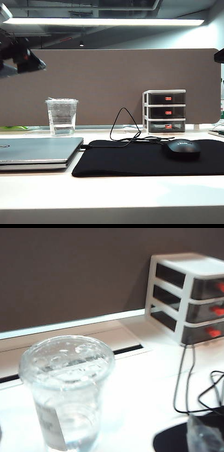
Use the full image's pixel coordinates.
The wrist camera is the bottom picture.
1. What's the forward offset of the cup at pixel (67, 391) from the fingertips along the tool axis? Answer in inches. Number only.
4.0
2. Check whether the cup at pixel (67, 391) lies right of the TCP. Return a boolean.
False
